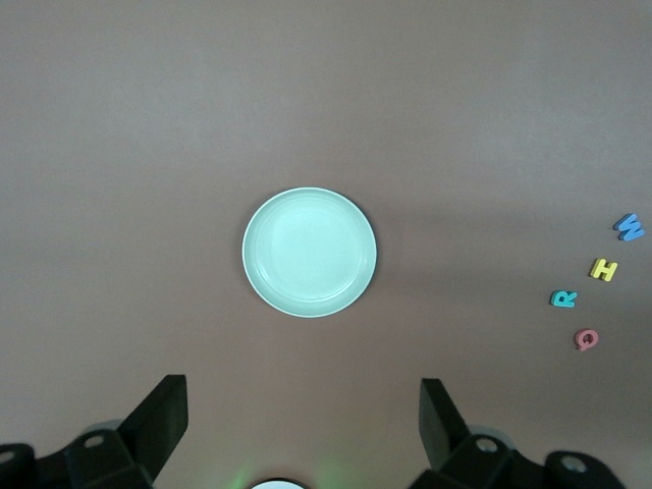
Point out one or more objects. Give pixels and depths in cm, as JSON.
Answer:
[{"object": "mint plate", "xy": [308, 252], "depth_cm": 60.8}]

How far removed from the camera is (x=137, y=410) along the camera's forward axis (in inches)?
4.79

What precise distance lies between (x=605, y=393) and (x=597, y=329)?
124mm

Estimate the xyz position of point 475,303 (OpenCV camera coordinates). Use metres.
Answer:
(0.235, 0.087, 0.634)

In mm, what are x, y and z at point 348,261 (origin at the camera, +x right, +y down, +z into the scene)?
(30, 19, 611)

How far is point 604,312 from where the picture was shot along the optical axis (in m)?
0.642

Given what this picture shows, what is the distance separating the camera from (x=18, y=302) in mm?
625

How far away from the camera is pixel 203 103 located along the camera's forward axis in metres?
0.562

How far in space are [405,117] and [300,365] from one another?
0.424m

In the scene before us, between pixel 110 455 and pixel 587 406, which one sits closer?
pixel 110 455

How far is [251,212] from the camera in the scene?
598mm

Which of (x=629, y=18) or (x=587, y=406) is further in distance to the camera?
(x=587, y=406)

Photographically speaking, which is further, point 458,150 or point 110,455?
point 458,150

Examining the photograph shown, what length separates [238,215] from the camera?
0.599 metres

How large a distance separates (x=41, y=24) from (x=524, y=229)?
752 millimetres

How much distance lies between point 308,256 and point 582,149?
440 millimetres

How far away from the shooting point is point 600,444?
69.7 cm

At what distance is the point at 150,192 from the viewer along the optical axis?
58.9 centimetres
